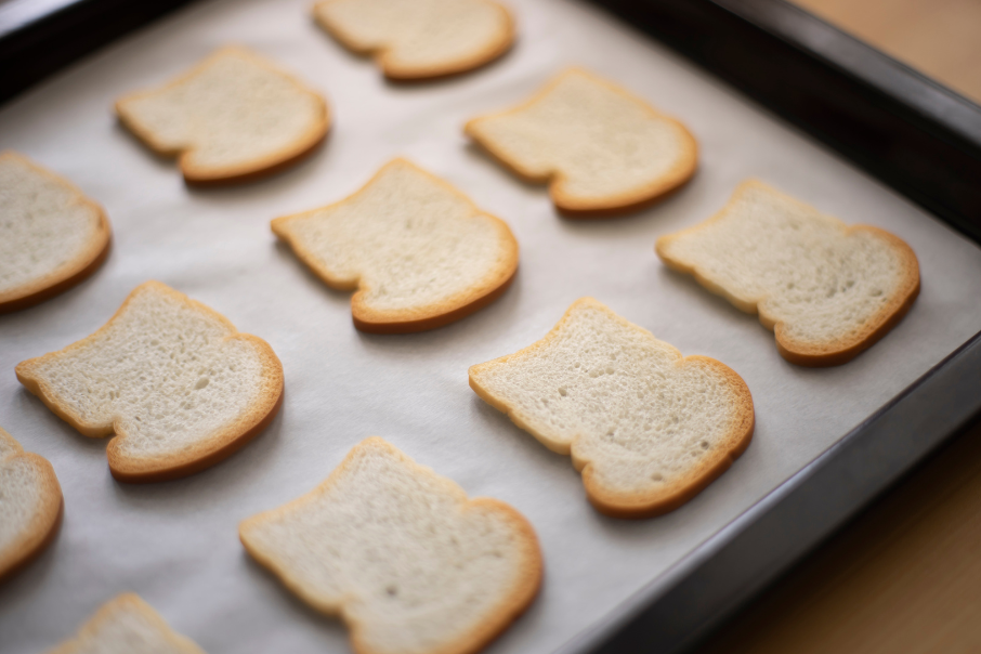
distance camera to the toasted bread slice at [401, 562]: 35.5 centimeters
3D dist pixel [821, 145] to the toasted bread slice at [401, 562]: 24.5 centimeters
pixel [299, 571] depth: 35.3 centimeters
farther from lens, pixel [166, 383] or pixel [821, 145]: Pixel [821, 145]
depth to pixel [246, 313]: 42.9 centimeters
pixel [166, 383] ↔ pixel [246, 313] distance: 4.2 centimeters
